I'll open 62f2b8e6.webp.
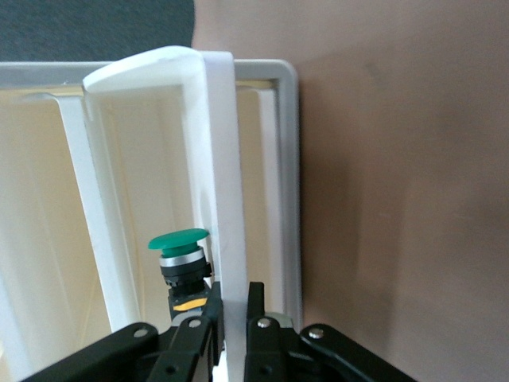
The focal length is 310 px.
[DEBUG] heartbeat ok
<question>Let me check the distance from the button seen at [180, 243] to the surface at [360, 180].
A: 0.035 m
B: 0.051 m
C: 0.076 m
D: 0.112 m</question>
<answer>D</answer>
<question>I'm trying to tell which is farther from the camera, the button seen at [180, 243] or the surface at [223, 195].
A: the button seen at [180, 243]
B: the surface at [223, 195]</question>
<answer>A</answer>
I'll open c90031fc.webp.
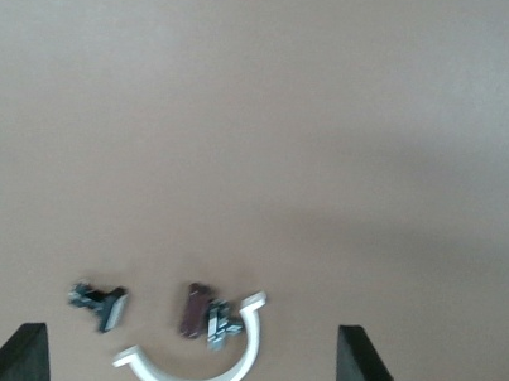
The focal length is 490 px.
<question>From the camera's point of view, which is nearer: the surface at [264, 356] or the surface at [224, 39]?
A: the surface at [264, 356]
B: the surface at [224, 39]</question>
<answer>B</answer>
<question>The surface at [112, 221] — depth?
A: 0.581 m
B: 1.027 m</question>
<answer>A</answer>
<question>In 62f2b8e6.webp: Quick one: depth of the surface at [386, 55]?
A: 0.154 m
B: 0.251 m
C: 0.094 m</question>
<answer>A</answer>
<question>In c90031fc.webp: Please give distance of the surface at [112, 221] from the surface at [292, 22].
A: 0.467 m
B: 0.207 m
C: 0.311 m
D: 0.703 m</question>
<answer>C</answer>
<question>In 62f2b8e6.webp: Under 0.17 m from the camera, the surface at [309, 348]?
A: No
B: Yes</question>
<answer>B</answer>
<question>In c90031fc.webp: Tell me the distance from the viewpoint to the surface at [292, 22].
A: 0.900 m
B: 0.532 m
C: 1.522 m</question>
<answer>B</answer>
